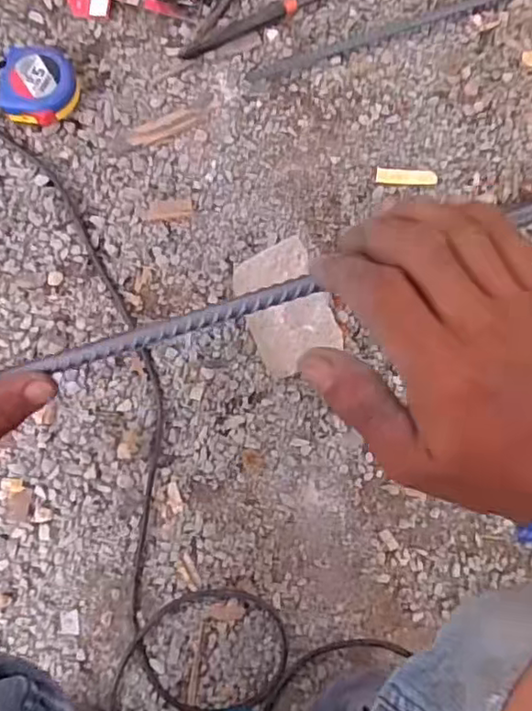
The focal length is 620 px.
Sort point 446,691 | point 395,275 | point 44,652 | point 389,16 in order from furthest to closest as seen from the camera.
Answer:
point 389,16
point 44,652
point 446,691
point 395,275

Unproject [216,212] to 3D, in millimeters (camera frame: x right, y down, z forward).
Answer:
(-49, -141, 607)

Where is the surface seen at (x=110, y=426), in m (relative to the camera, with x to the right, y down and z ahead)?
(-0.147, 0.066, 0.591)

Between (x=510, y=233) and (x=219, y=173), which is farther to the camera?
(x=219, y=173)

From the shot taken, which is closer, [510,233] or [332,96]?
[510,233]

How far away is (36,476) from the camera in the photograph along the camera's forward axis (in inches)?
22.78

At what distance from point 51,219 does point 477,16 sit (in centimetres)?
47.7

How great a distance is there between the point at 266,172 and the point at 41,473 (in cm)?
35.9

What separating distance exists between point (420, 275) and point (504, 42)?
0.518 metres

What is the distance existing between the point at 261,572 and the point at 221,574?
0.122ft

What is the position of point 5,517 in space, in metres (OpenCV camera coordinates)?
(-0.238, 0.148, 0.575)

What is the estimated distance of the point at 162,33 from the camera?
2.017ft

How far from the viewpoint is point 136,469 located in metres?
0.580

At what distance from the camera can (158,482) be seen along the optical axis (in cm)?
58.7

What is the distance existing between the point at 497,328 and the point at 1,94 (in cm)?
54.1

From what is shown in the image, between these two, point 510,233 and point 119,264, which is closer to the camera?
point 510,233

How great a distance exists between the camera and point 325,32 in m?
0.620

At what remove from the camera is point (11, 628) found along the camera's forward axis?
1.870 ft

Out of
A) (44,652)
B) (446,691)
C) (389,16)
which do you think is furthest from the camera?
(389,16)

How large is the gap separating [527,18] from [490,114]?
107 millimetres

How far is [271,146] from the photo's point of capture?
617 millimetres

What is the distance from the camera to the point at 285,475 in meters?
0.592

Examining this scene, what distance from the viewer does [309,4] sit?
0.619 meters
